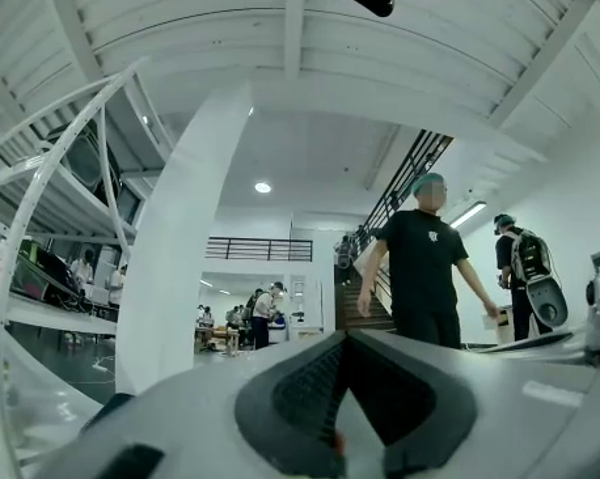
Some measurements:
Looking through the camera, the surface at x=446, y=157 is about 2.1 metres away.
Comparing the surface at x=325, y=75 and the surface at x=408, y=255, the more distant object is the surface at x=325, y=75.
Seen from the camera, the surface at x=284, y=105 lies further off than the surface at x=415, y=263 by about 0.4 metres.
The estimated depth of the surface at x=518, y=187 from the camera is 1.8 metres.
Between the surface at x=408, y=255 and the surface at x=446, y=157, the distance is 2.1 metres.
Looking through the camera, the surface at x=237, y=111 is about 1.2 metres away.
